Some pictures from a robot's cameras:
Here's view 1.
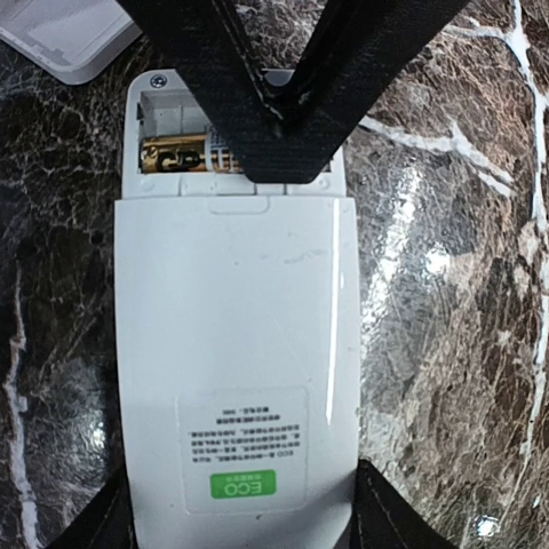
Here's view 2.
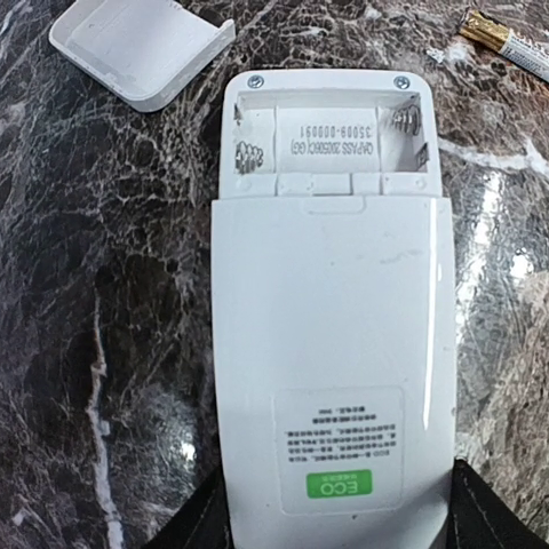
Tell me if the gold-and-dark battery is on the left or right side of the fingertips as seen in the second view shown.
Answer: Right.
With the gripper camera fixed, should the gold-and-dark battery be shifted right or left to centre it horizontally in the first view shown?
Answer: Right.
